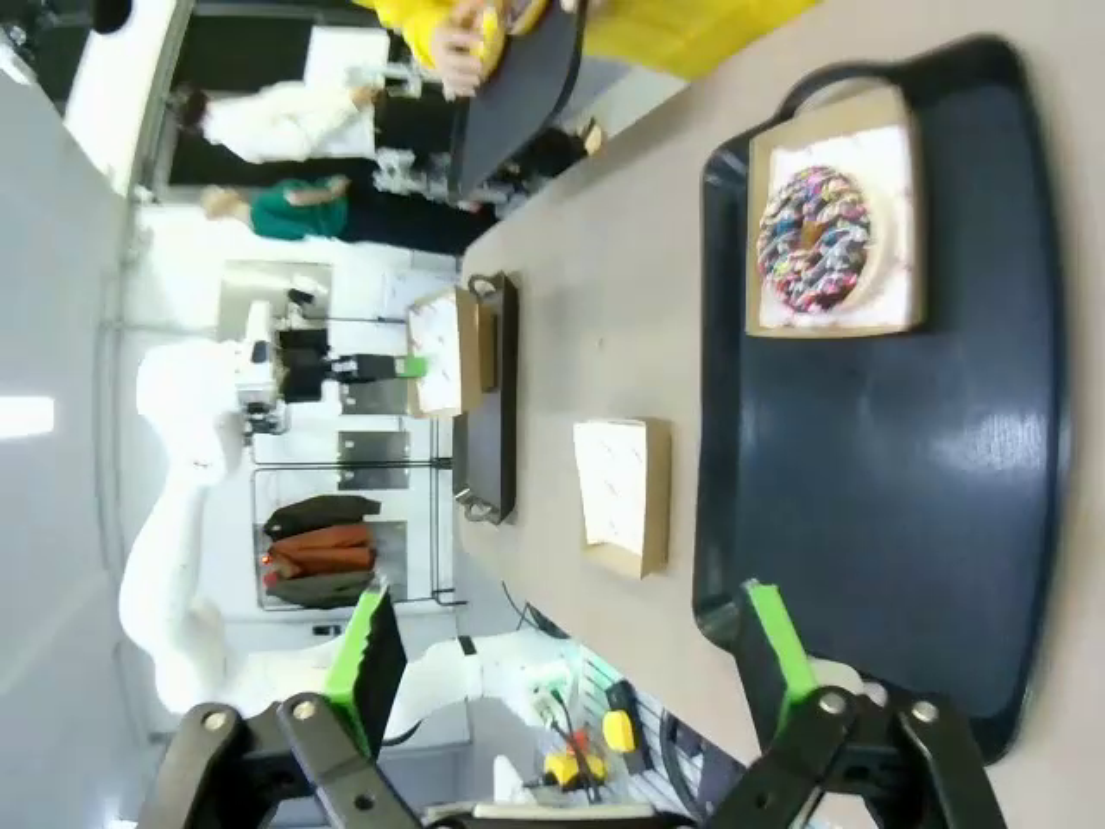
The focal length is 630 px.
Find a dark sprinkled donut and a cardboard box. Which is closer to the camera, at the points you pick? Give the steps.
Dark sprinkled donut: at (815, 225), depth ≈ 33.6 cm
Cardboard box: at (442, 320), depth ≈ 71.0 cm
Compare the depths: 33.6 < 71.0
Closer: dark sprinkled donut
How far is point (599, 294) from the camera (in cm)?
69.1
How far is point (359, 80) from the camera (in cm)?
281.9
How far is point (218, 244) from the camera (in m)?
3.92
